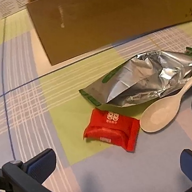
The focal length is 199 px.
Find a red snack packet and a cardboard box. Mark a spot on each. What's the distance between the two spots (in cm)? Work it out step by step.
Red snack packet: pixel (112, 132), depth ≈ 22.5 cm
Cardboard box: pixel (117, 12), depth ≈ 29.3 cm
Difference across the image ≈ 17.7 cm
Depth difference = 29.3 - 22.5 = 6.8 cm
Distance = √(difference across the image² + depth difference²) = √(17.7² + 6.8²) = 19.0 cm
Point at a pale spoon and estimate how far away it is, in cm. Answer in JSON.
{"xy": [171, 100], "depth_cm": 25.6}
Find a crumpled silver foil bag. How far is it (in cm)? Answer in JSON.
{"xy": [143, 80], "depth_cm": 24.5}
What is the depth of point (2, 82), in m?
0.314
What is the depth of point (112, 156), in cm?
23.0
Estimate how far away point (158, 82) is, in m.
0.254
